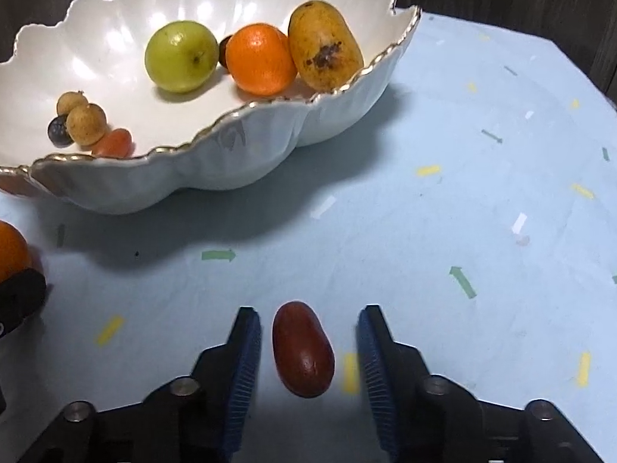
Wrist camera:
In reality, the dark red oval fruit at (302,350) is 1.9 cm wide.
Measured from the camera, the farther of the green fruit at (181,56) and the light blue cloth is the green fruit.
The direct distance between the green fruit at (181,56) and the light blue cloth at (511,286) works out to 21.2 cm.
Of the bowl and the spotted yellow fruit at (323,44), the camera is closer to the bowl.
